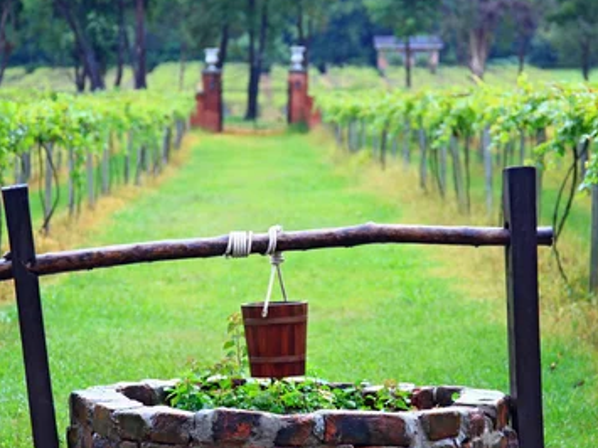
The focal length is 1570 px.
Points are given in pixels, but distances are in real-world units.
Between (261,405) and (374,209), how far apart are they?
17.9 metres

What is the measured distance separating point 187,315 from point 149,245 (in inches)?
297

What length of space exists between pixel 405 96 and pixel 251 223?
25.5 feet

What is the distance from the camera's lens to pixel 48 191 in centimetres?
2067

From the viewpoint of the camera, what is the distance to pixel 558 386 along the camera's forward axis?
11.3 m

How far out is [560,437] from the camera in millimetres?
9875

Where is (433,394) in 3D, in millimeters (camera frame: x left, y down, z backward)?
(-627, 796, -7318)

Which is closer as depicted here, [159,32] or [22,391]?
[22,391]

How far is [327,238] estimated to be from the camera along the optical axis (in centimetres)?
714

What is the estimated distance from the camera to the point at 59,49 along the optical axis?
212 ft

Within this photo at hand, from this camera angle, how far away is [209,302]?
50.8 ft

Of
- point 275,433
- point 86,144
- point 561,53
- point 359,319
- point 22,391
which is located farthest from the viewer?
point 561,53

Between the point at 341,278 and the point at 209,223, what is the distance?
622 cm

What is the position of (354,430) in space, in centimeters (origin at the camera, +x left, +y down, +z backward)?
(-23, 85, -646)

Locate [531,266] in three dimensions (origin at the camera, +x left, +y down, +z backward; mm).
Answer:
(-1049, 194, -7115)

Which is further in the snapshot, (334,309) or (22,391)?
(334,309)

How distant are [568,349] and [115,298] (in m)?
5.11

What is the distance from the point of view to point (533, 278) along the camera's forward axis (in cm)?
711

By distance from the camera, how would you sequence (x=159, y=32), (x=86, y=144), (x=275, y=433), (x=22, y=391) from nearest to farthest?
1. (x=275, y=433)
2. (x=22, y=391)
3. (x=86, y=144)
4. (x=159, y=32)

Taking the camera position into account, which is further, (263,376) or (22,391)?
(22,391)

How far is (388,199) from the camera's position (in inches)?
1029

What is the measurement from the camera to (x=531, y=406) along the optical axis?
7086mm

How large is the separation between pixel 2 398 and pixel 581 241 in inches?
391
